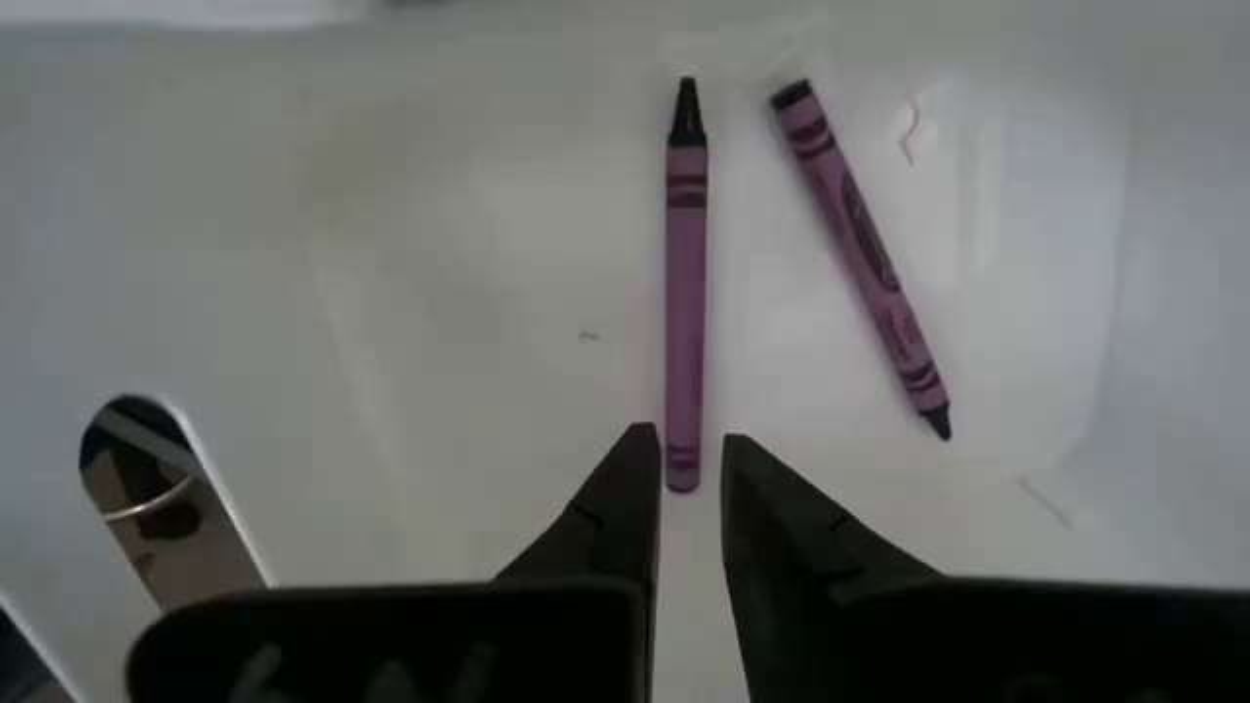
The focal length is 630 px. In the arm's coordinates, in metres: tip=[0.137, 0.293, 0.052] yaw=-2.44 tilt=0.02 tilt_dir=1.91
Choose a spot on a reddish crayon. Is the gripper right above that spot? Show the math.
Reddish crayon: pixel (801, 116)
Spot straight below the gripper: (682, 393)
Error right in the picture ≈ 0.021 m
Error up in the picture ≈ 0.056 m
Picture right, in the arm's axes = (cos(yaw), sin(yaw)) = (cos(-2.44), sin(-2.44)) = (-0.764, -0.645)
Picture up, in the arm's axes = (-sin(yaw), cos(yaw)) = (0.645, -0.764)
Move = error right · picture right + error up · picture up = 0.021 · (-0.764, -0.645) + 0.056 · (0.645, -0.764) = (0.020, -0.056) m
New position = tip + move = (0.137, 0.293) + (0.020, -0.056) = (0.157, 0.237) m
Length of the move = √(0.020² + (-0.056)²) = 0.059 m
Lined up (within 0.02 m)? 0.059 ≥ 0.02, so no
